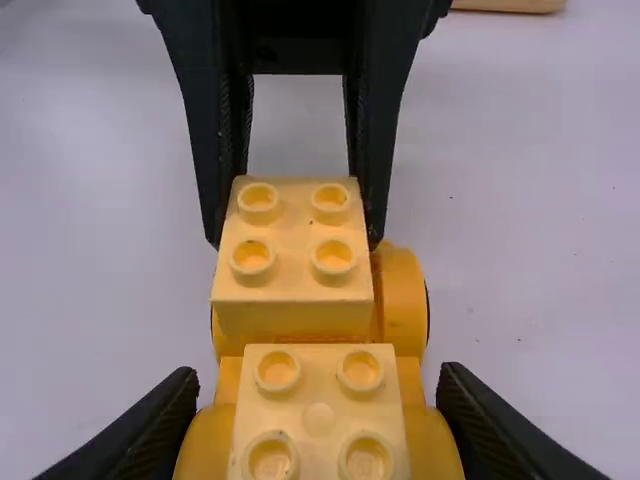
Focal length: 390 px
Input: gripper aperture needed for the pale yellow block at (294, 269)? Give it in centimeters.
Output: 3.2cm
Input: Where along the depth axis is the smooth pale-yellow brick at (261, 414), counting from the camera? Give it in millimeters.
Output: 71mm
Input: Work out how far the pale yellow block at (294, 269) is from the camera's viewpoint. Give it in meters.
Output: 0.083m
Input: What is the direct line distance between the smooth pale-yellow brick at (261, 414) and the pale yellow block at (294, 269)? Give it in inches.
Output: 1.1in
